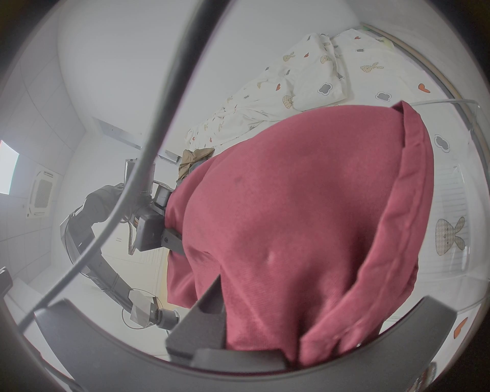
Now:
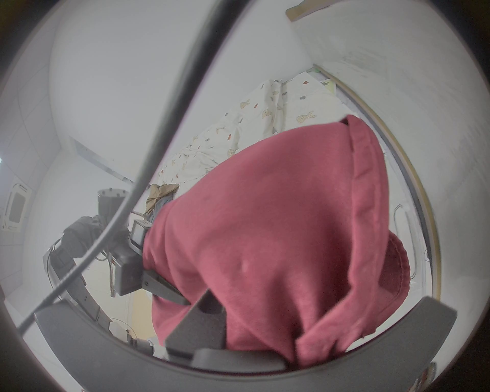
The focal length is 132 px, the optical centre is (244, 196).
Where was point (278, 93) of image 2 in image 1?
[330, 44]
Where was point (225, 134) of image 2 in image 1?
[270, 86]
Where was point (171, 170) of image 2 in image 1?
[203, 135]
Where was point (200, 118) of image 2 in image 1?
[235, 76]
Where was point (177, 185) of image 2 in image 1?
[212, 149]
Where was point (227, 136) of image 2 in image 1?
[274, 87]
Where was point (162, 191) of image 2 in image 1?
[196, 155]
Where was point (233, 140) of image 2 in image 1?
[286, 88]
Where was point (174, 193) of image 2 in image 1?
[209, 156]
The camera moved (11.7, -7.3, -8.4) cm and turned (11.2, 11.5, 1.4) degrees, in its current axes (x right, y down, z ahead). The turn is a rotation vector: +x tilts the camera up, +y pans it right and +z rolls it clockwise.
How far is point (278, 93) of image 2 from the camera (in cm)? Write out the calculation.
Same point in image 1: (330, 44)
Lens distortion: too large to triangulate
Depth by eye: about 60.8 cm
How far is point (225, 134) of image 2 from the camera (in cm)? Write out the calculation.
Same point in image 1: (270, 86)
Lens distortion: too large to triangulate
Depth by eye: about 75.8 cm
